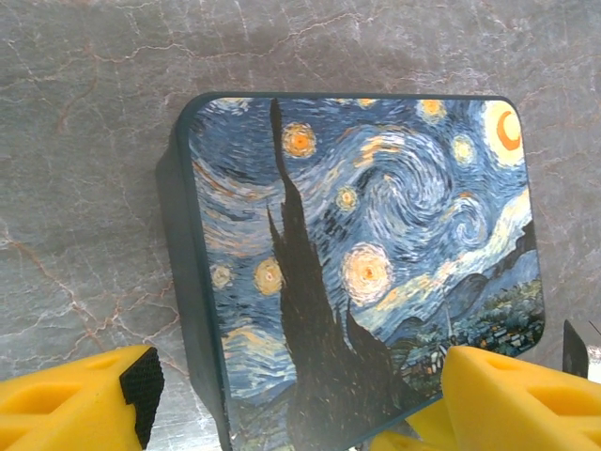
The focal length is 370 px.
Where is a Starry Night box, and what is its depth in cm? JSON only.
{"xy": [351, 234], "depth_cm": 13.6}
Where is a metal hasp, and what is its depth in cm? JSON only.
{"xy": [580, 334], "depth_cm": 17.0}
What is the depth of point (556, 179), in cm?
33.9
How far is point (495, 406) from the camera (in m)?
0.070
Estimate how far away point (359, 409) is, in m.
0.134
